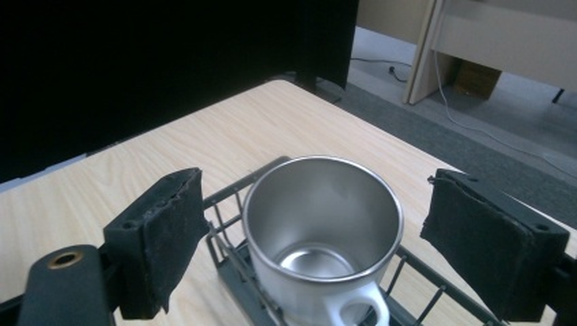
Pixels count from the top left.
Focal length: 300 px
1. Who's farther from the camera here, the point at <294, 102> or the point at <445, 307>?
point at <294, 102>
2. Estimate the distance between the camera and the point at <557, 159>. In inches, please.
53.1
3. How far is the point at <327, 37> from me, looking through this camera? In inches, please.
56.0
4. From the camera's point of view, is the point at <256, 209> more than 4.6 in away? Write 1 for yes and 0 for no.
1
